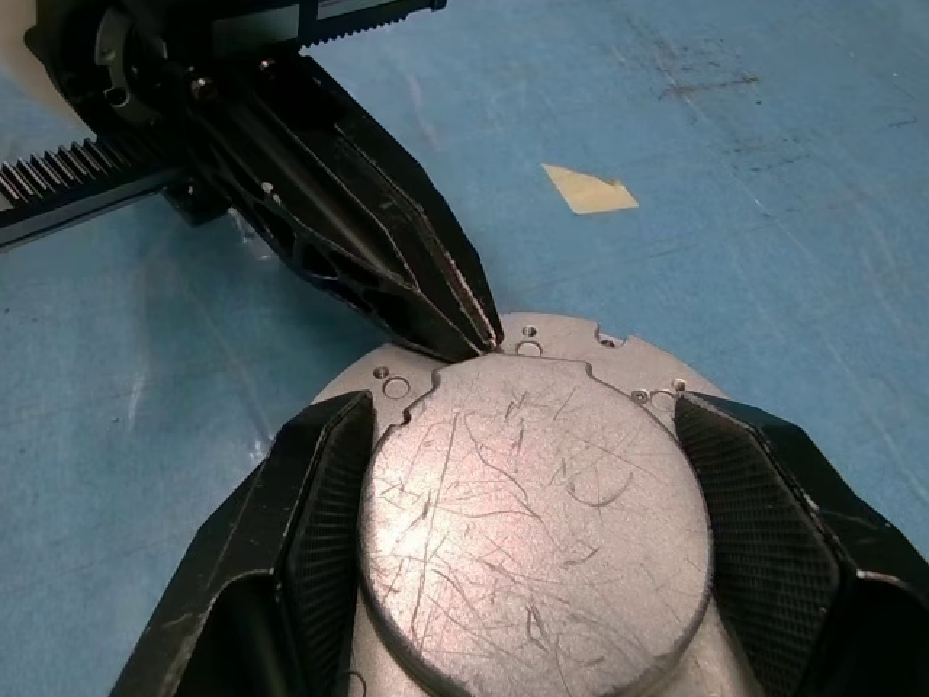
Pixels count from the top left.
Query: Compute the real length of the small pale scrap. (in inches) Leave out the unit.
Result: 1.1
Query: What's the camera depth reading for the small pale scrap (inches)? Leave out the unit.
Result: 7.5
